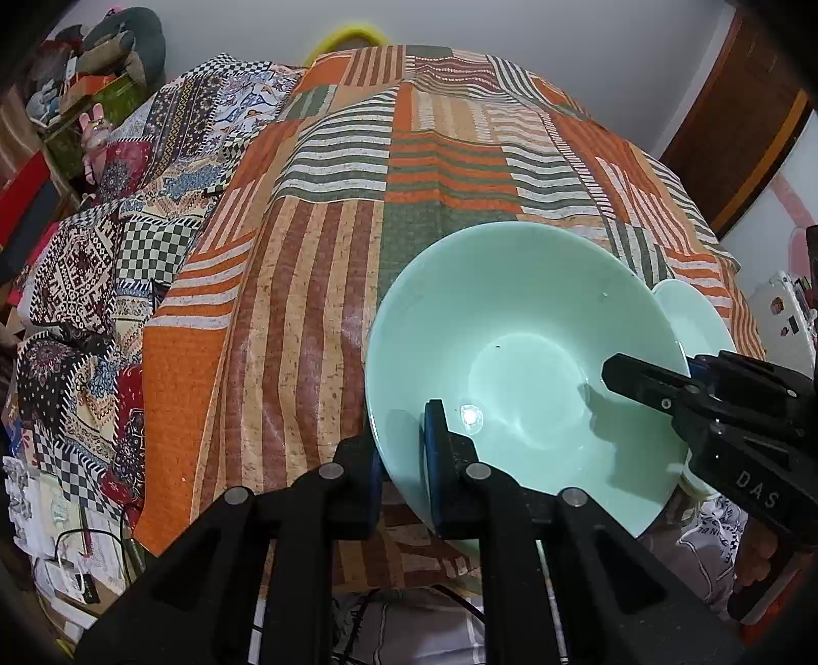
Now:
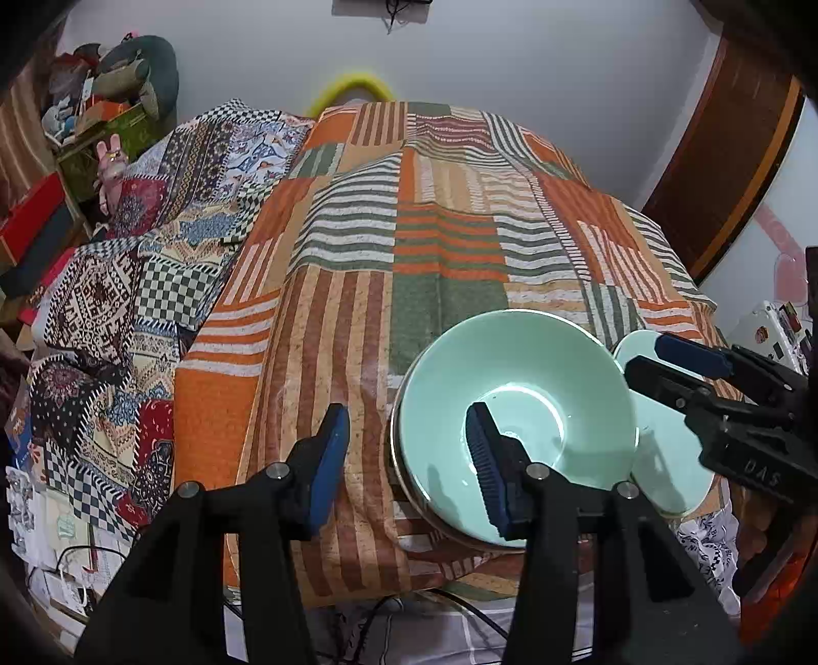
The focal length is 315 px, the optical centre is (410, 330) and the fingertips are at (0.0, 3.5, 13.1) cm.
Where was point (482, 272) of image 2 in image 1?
[491, 202]
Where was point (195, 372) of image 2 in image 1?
[161, 329]
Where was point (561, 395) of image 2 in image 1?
[582, 342]
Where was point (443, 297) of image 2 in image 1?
[444, 227]
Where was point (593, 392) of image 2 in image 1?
[626, 333]
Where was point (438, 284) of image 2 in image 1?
[439, 213]
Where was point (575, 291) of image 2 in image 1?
[599, 229]
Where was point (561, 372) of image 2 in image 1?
[582, 314]
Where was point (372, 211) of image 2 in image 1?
[363, 139]
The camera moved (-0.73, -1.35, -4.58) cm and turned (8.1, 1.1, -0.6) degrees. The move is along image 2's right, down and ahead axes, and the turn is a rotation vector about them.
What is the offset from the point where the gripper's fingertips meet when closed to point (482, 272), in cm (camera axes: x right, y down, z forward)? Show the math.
In image 1: (491, 202)
Lens distortion: too large to triangulate
Depth by eye ≈ 30.0 cm
Right of the camera ≈ 7.1 cm
Down from the camera ≈ -5.7 cm
From the fingertips = (right, down, depth) - fingertips = (7.1, -5.7, 30.0) - (0.0, 3.5, 13.1) = (7.1, -9.2, 16.9) cm
Between the fingers? no
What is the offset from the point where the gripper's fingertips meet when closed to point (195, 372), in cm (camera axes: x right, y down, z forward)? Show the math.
In image 1: (161, 329)
Lens distortion: too large to triangulate
Depth by eye ≈ 23.4 cm
Right of the camera ≈ -19.4 cm
Down from the camera ≈ 3.7 cm
From the fingertips = (right, down, depth) - fingertips = (-19.4, 3.7, 23.4) - (0.0, 3.5, 13.1) = (-19.4, 0.2, 10.3) cm
Between the fingers? no
